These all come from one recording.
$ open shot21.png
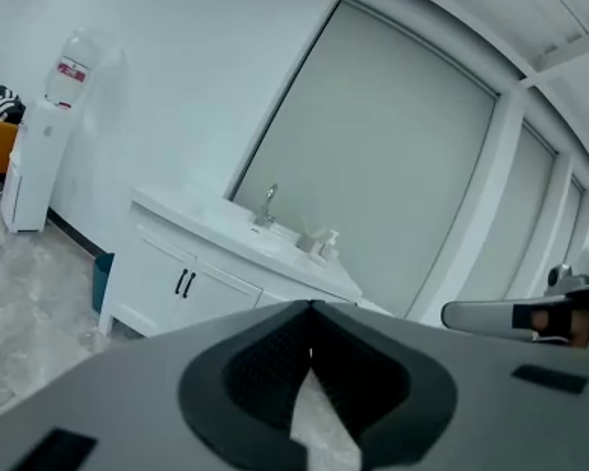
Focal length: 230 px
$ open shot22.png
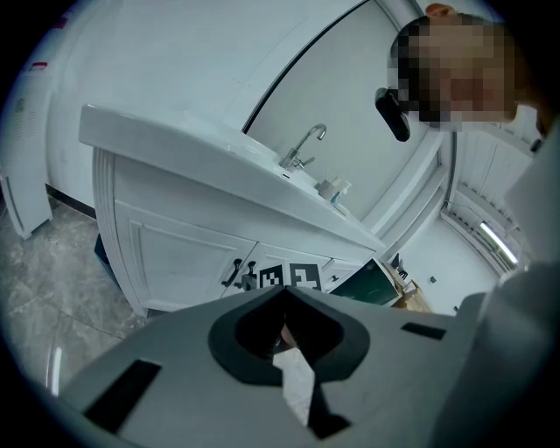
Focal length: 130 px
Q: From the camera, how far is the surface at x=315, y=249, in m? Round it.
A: The depth of the surface at x=315, y=249 is 0.4 m.
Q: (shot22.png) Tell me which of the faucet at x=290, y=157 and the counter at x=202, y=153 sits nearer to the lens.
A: Depth-wise, of the faucet at x=290, y=157 and the counter at x=202, y=153, the nearer is the counter.
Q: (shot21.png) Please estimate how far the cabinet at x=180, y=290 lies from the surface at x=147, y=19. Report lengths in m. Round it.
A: The distance separating the cabinet at x=180, y=290 and the surface at x=147, y=19 is roughly 1.8 m.
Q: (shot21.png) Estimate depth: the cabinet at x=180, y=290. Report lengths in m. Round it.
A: In camera coordinates, the cabinet at x=180, y=290 has a depth of 0.9 m.
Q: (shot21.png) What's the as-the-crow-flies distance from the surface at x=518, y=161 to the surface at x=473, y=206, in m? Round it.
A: The distance separating the surface at x=518, y=161 and the surface at x=473, y=206 is roughly 0.8 m.
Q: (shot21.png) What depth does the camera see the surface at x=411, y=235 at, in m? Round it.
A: The depth of the surface at x=411, y=235 is 1.6 m.
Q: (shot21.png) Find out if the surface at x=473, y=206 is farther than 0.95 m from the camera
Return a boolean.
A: true
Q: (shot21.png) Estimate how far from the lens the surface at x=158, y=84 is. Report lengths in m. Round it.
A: From where the picture was taken, the surface at x=158, y=84 is about 1.1 m away.
